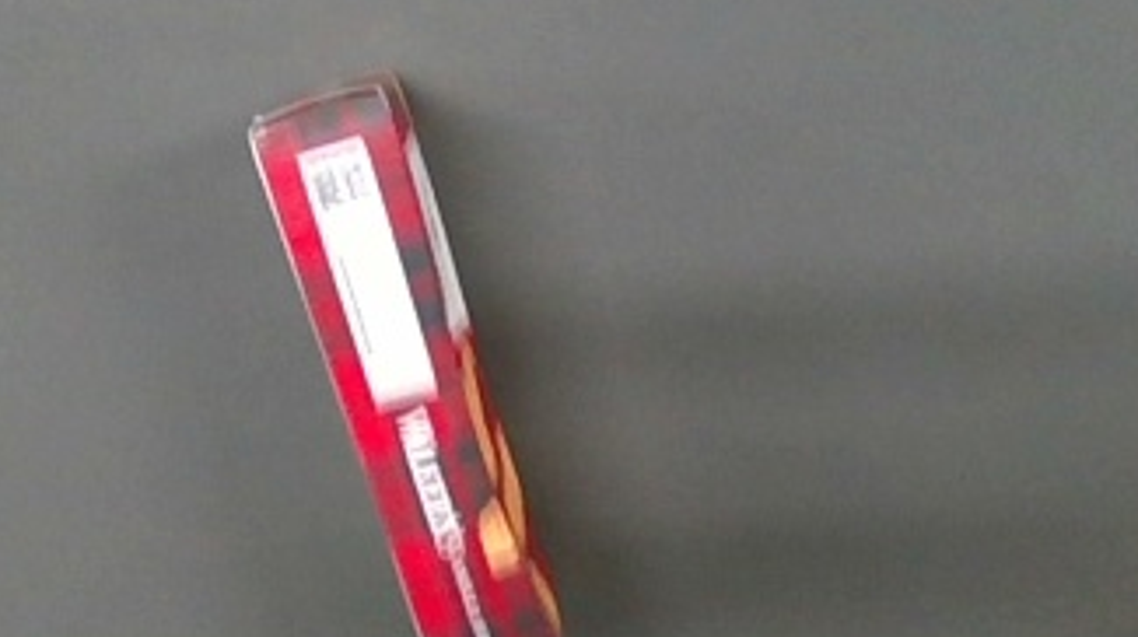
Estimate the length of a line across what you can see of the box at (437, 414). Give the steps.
Physical size ≈ 4.5 cm
Edges: (356, 442), (489, 398)
Size in pixels = √((489 − 356)² + (442 − 398)²) = 140 px
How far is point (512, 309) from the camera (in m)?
0.494
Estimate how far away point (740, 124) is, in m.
0.466
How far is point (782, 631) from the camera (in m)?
0.539
